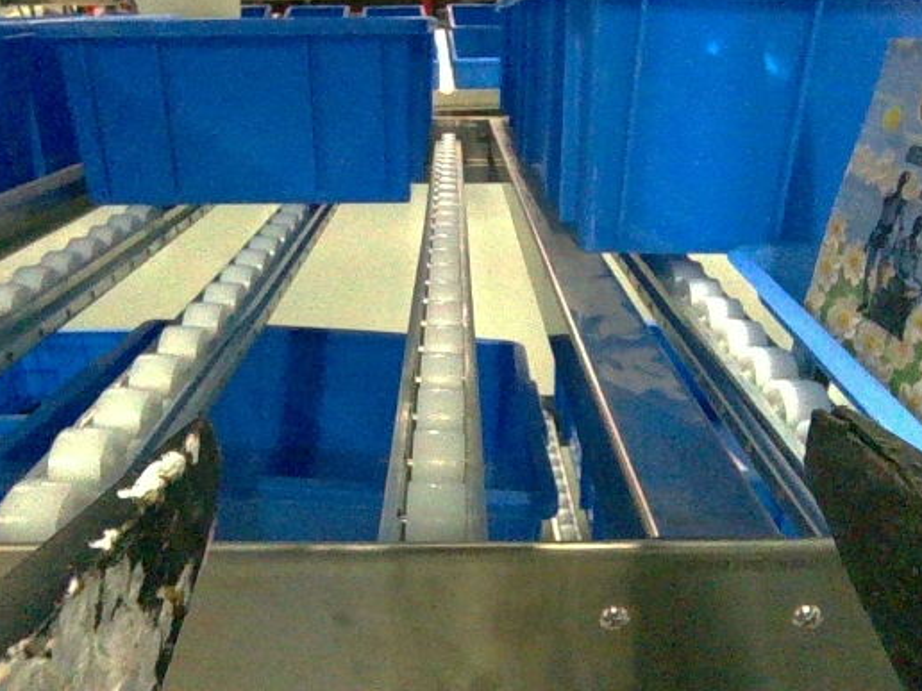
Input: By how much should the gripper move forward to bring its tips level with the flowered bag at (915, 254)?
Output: 18.1 cm
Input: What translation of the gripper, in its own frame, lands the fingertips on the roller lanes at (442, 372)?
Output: left by 1.5 cm, down by 15.9 cm and forward by 21.7 cm
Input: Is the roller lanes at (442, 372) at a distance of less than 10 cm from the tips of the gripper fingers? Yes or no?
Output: no
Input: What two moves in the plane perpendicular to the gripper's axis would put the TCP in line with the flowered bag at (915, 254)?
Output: right by 18.0 cm and down by 7.1 cm
